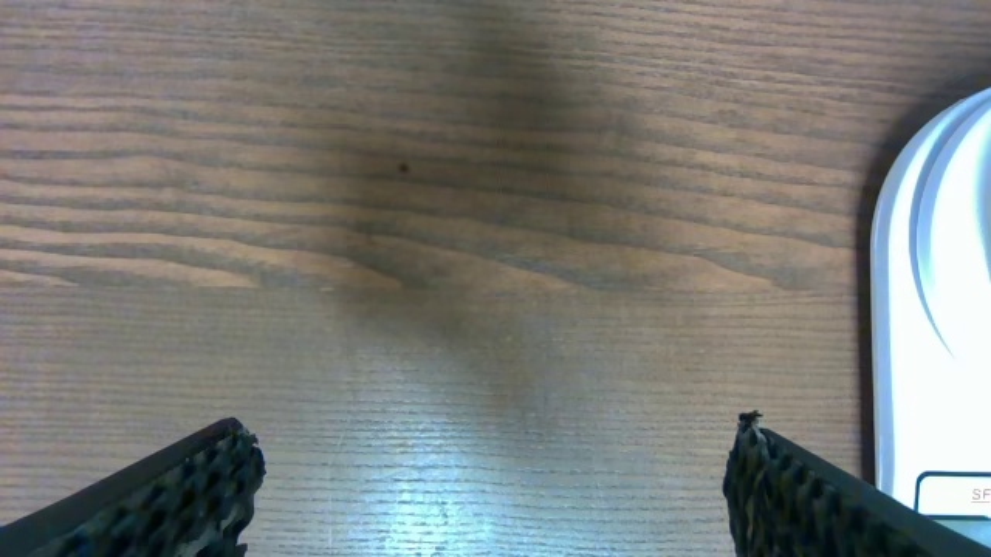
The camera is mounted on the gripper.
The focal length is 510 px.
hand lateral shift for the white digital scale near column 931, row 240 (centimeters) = right by 16.8
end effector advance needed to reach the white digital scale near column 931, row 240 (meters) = 0.109
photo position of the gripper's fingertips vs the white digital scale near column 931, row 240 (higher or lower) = lower
